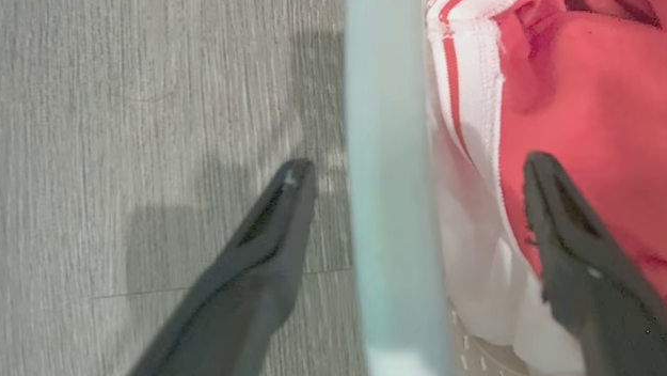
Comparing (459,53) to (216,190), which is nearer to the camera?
(459,53)

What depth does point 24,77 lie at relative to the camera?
23.7 cm

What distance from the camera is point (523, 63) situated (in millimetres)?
163

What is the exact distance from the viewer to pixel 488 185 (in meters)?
0.15

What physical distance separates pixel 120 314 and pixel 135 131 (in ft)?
0.24

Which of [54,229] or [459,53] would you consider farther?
[54,229]

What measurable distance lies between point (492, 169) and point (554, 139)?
26 millimetres

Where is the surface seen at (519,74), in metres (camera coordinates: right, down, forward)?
(0.060, -0.037, 0.161)

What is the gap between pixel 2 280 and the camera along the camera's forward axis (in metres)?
0.24

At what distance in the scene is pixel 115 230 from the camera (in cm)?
23.9

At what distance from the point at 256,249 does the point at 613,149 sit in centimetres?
12.7

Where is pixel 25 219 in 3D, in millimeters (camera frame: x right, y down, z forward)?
(-124, 11, 241)

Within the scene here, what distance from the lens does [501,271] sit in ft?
0.56

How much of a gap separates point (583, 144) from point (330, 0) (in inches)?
4.98

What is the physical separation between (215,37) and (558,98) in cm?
14.7

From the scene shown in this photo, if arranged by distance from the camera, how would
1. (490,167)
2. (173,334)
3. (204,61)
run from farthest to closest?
1. (204,61)
2. (490,167)
3. (173,334)

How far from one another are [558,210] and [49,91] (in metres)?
0.22

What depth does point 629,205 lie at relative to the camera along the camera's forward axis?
161 mm

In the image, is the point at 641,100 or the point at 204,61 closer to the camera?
the point at 641,100

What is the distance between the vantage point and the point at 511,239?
16.2cm

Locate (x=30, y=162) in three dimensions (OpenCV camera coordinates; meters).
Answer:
(-0.123, -0.012, 0.239)

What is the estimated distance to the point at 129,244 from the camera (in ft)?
0.78

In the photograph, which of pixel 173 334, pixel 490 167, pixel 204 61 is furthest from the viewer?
pixel 204 61
